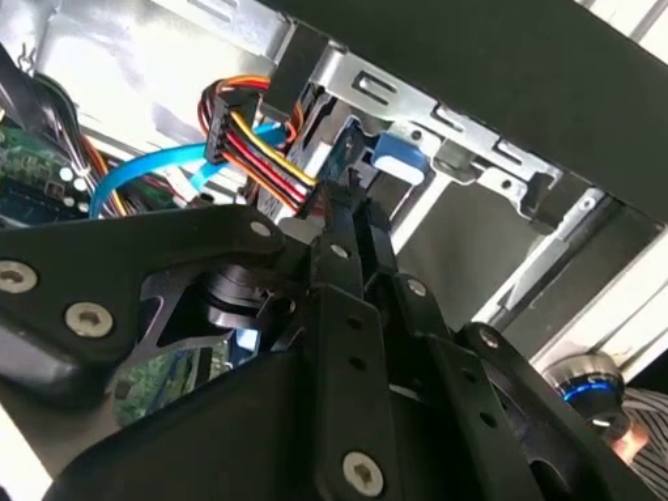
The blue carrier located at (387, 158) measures 1 cm across.
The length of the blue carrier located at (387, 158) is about 2 cm.
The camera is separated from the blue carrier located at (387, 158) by 16 cm.
